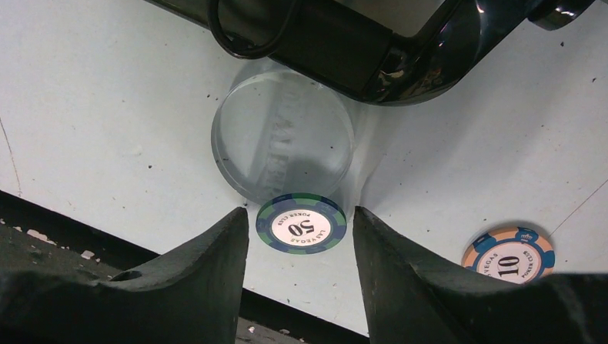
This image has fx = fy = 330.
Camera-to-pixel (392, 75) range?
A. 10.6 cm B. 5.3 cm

A

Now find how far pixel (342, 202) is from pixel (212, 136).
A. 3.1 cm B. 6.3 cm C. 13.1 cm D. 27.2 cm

B

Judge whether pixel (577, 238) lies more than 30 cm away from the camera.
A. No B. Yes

A

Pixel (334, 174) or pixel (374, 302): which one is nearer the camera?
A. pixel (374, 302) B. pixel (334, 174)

A

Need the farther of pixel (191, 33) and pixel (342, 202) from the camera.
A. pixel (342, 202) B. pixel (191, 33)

A

